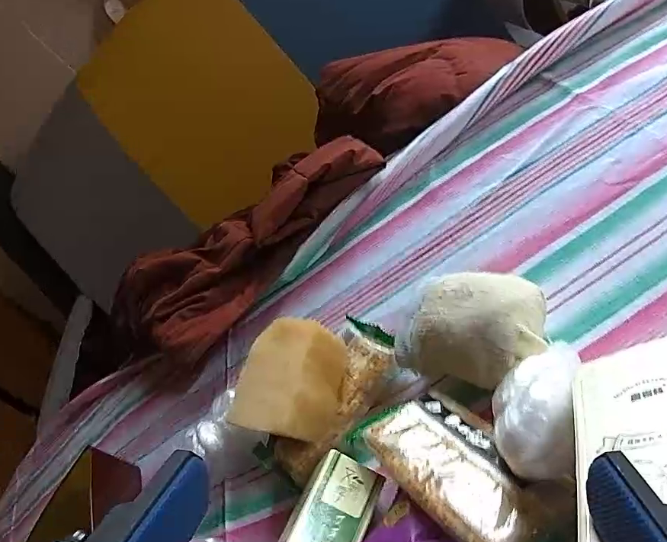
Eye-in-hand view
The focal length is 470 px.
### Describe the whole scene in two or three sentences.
A group of packaged items, a tan block-like object and a pale rounded object sit on a cloth with pink, green and white stripes. A dark red puffy garment lies along the far edge, with a yellow, grey and blue surface behind it. Two blue gripper tips show at the bottom corners.

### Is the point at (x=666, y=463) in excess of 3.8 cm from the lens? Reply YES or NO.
YES.

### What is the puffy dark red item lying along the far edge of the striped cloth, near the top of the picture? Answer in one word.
Jacket

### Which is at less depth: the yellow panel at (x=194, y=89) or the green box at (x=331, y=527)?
The green box.

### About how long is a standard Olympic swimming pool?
50 metres

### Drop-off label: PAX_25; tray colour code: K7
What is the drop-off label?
The drop-off label is PAX_25.

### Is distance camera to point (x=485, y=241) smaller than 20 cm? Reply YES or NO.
NO.

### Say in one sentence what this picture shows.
It shows assorted packets and other small items on a striped cloth, seen from just behind a gripper with blue tips.

